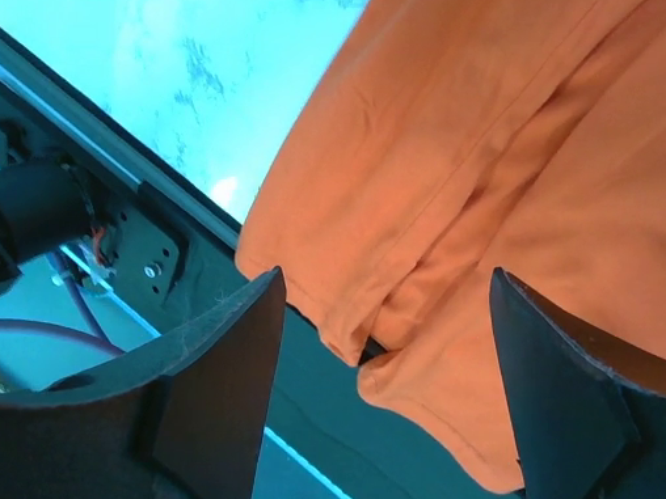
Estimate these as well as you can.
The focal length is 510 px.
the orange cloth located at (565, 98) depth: 0.196 metres
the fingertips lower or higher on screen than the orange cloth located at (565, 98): lower
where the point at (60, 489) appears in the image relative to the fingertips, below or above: below
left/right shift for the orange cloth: right: 0.069 metres
